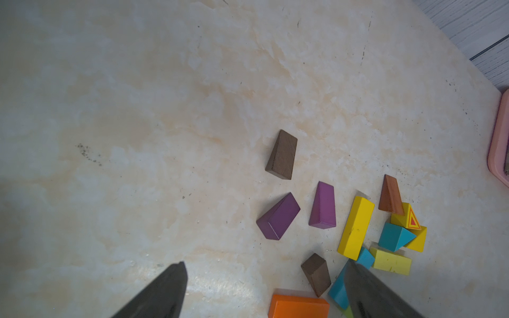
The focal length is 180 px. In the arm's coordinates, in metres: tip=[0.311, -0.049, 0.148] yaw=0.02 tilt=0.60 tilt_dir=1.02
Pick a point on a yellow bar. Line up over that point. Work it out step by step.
Yellow bar: pixel (355, 229)
Where the gripper would land: (222, 214)
Offset right in the image: about 0.199 m
Offset up in the image: about -0.032 m
Image right, in the arm's axes = (cos(yaw), sin(yaw)) = (cos(0.02), sin(0.02)) = (1.000, 0.020)
Image up, in the arm's axes = (-sin(yaw), cos(yaw)) = (-0.020, 1.000)
Move = offset right * image right + offset up * image up = 0.199 * (1.000, 0.020) + (-0.032) * (-0.020, 1.000) = (0.200, -0.028) m
Goal = tip + move = (0.311, -0.049) + (0.200, -0.028) = (0.511, -0.077) m
Length of the move = sqrt(0.200^2 + (-0.028)^2) = 0.202 m
Lined up already (within 0.02 m)? 0.202 >= 0.02, so no
